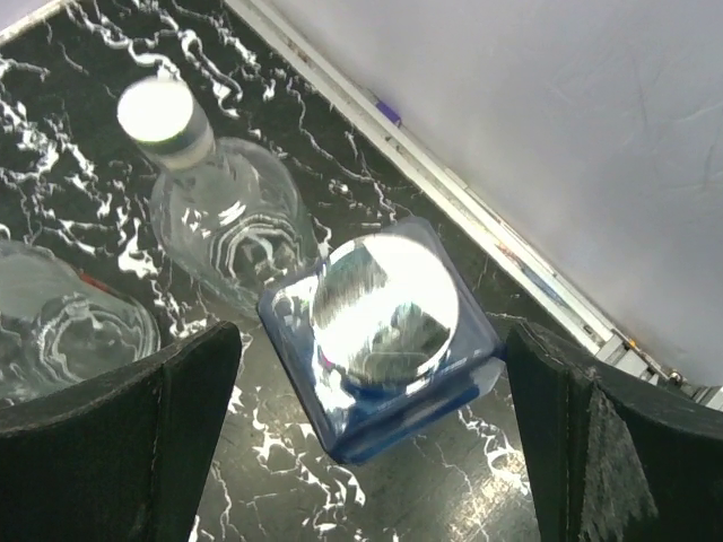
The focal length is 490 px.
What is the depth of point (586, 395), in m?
0.091
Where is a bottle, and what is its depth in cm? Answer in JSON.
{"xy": [231, 220], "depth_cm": 27.3}
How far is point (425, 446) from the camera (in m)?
0.394
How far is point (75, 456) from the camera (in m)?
0.072
